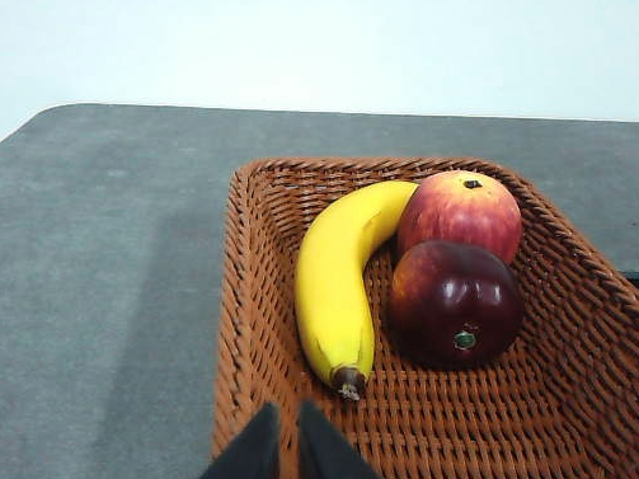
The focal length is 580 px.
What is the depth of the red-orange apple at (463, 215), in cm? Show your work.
Actual size ≈ 6.5 cm
Endpoints: (403, 212), (519, 218)
Apparent size = √((519 − 403)² + (218 − 212)²) = 116 px
Distance = focal length × actual size ÷ apparent size = 580 × 6.5 ÷ 116 = 32.5 cm
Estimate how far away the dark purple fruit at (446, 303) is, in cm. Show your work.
Actual size ≈ 6.3 cm
Endpoints: (390, 297), (522, 313)
Apparent size = √((522 − 390)² + (313 − 297)²) = 133 px
Distance = focal length × actual size ÷ apparent size = 580 × 6.3 ÷ 133 = 27.5 cm
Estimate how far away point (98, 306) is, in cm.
34.8
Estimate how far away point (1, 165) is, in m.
0.524
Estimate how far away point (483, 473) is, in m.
0.244
